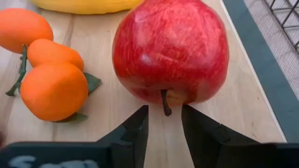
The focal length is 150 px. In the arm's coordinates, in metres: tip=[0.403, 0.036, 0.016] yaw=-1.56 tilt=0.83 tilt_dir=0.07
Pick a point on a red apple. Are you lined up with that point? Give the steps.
Red apple: pixel (170, 49)
Spot straight below the gripper: (164, 110)
Offset right in the picture ≈ 0.003 m
Offset up in the picture ≈ 0.020 m
Picture right, in the arm's axes = (cos(yaw), sin(yaw)) = (cos(-1.56), sin(-1.56)) = (0.011, -1.000)
Picture up, in the arm's axes = (-sin(yaw), cos(yaw)) = (1.000, 0.011)
Move = offset right * picture right + offset up * picture up = 0.003 * (0.011, -1.000) + 0.020 * (1.000, 0.011) = (0.020, -0.003) m
New position = tip + move = (0.403, 0.036) + (0.020, -0.003) = (0.423, 0.033) m
Length of the move = sqrt(0.020^2 + (-0.003)^2) = 0.02022 m
Lined up (within 0.02 m)? 0.02022 >= 0.02, so no
